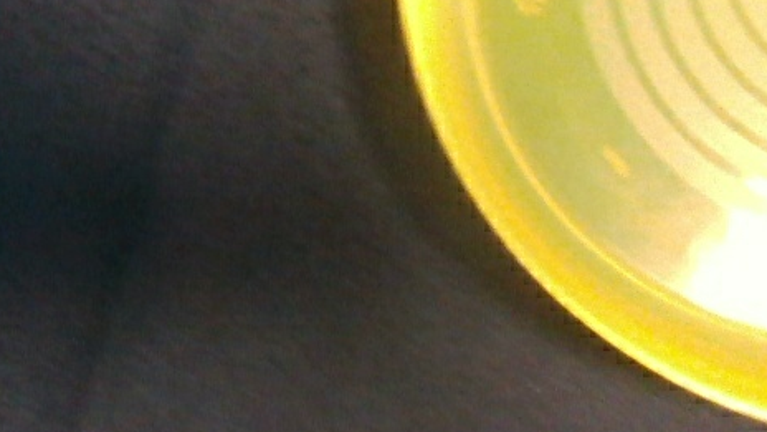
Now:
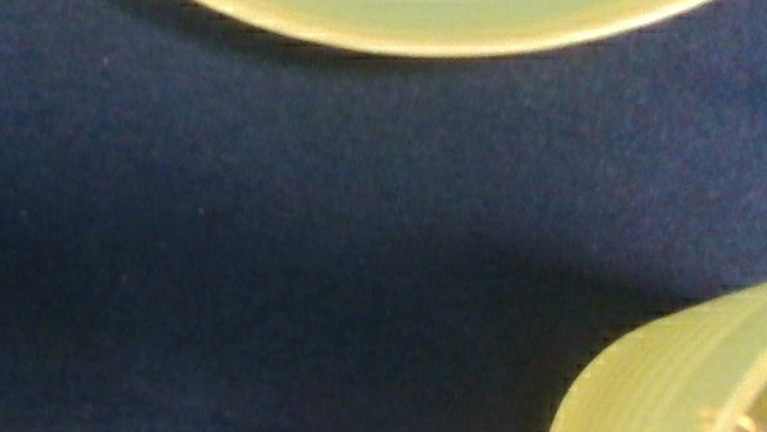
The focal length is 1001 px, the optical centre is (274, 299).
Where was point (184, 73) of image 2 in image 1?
[599, 400]
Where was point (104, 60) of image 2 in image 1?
[527, 383]
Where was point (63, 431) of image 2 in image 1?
out of view
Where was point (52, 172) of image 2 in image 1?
out of view
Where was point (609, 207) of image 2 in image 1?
out of view
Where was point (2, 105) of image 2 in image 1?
[432, 418]
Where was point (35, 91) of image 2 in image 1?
[462, 408]
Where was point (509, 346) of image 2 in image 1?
out of view
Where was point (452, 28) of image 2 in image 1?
out of view
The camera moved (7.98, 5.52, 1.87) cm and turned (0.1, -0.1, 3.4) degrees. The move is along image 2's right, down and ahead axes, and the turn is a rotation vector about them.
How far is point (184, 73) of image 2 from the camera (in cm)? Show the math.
Match in image 1: (599, 400)
Lens distortion: small
With the camera's turn undone = (599, 400) rotated by (-0.1, 0.1, -3.4) degrees = (606, 382)
Shift in x = 606 - 184 = 422 px
Pixels from centre = 606 - 274 = 332 px
Depth = (focal length * move right - pixels from centre * move ahead) / shift = (1001 * 7.98 - 332 * 1.87) / 422 = (7987.98 - 620.84) / 422 = 7367.14 / 422 = 17.5 cm
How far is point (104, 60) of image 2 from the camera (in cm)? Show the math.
Match in image 1: (527, 383)
Lens distortion: small
With the camera's turn undone = (527, 383) rotated by (-0.1, 0.1, -3.4) degrees = (533, 370)
Shift in x = 533 - 104 = 429 px
Pixels from centre = 533 - 274 = 259 px
Depth = (focal length * move right - pixels from centre * move ahead) / shift = (1001 * 7.98 - 259 * 1.87) / 429 = (7987.98 - 484.33) / 429 = 7503.65 / 429 = 17.5 cm
